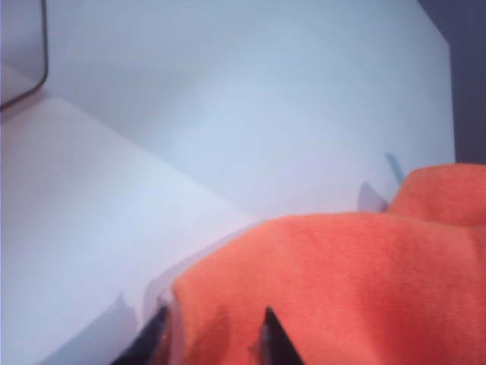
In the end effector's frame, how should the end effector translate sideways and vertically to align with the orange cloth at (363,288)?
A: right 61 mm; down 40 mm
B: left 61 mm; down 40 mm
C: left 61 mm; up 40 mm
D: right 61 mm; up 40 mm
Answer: A: right 61 mm; down 40 mm
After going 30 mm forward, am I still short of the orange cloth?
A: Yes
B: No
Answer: A: Yes
